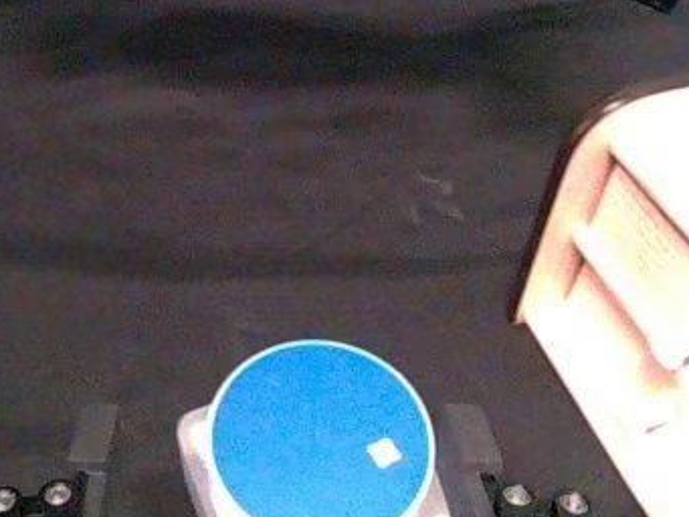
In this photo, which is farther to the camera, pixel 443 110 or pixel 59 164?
pixel 443 110

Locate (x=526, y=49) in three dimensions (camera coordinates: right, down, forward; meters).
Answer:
(0.090, -0.105, 0.402)

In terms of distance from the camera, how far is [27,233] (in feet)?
0.98

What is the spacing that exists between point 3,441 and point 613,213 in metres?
0.20

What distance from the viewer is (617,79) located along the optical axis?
390 mm

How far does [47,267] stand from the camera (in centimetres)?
28.8

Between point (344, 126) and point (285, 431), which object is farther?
point (344, 126)

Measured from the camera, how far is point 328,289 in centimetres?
29.3

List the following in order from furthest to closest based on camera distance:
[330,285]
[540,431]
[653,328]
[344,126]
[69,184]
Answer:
1. [344,126]
2. [69,184]
3. [330,285]
4. [540,431]
5. [653,328]

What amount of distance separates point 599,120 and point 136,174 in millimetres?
185

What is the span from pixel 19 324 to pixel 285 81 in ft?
0.56

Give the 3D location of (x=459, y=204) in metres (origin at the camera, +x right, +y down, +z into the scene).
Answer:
(0.045, -0.022, 0.326)

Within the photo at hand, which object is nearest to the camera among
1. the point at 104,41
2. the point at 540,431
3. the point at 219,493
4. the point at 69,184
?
the point at 219,493

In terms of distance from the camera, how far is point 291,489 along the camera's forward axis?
0.607 feet

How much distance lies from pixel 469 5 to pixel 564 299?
0.21 m

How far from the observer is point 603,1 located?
0.44 meters

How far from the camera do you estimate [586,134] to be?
227 millimetres

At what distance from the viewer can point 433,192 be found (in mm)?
330

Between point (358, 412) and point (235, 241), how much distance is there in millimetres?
124

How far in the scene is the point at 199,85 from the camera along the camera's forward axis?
0.37 m

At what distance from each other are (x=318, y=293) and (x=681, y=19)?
27.1 cm

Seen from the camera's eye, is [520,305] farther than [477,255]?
No

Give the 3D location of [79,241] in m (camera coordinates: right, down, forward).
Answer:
(-0.102, -0.006, 0.298)
